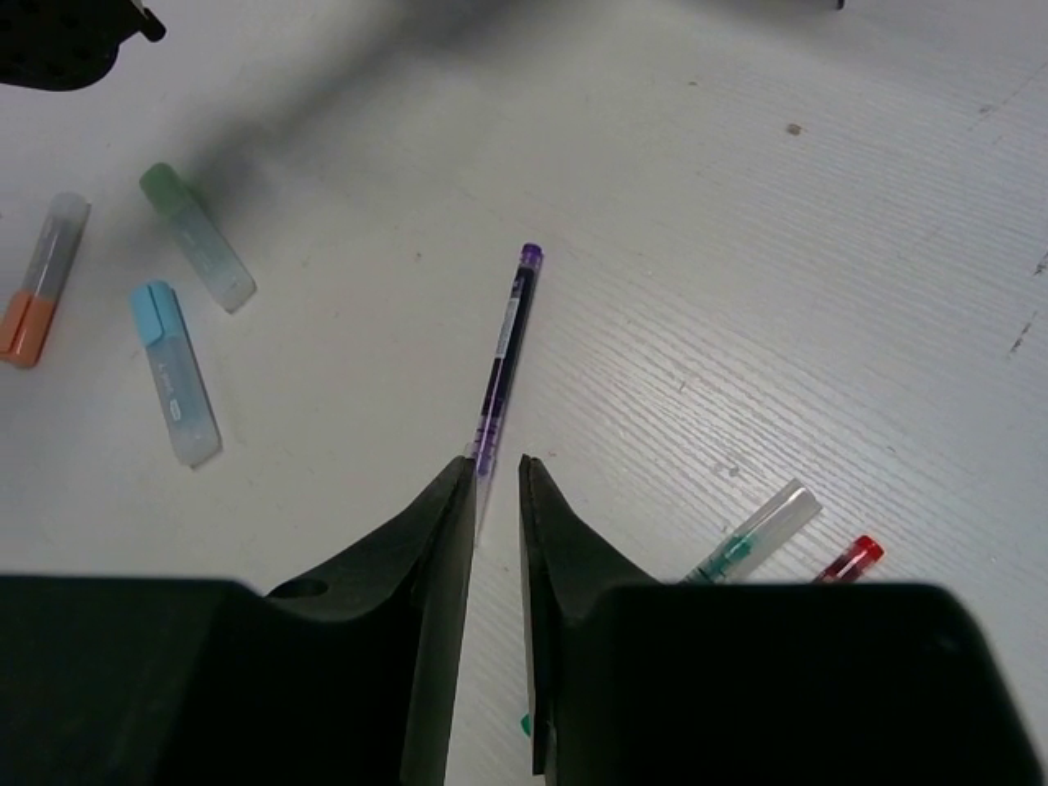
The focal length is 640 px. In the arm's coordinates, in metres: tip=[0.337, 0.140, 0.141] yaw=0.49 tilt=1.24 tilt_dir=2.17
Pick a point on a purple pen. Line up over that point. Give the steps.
Purple pen: at (508, 352)
Spot straight below the gripper: (604, 538)
Offset right in the picture ≈ -0.039 m
Offset up in the picture ≈ 0.083 m
Picture right, in the arm's axes = (cos(yaw), sin(yaw)) = (cos(0.49), sin(0.49)) = (0.882, 0.471)
Picture up, in the arm's axes = (-sin(yaw), cos(yaw)) = (-0.471, 0.882)
Move = offset right * picture right + offset up * picture up = -0.039 * (0.882, 0.471) + 0.083 * (-0.471, 0.882) = (-0.073, 0.055) m
New position = tip + move = (0.337, 0.140) + (-0.073, 0.055) = (0.264, 0.195) m
Distance to move = sqrt((-0.073)^2 + 0.055^2) = 0.091 m
Lined up before the move (within 0.02 m)? 0.091 >= 0.02, so no
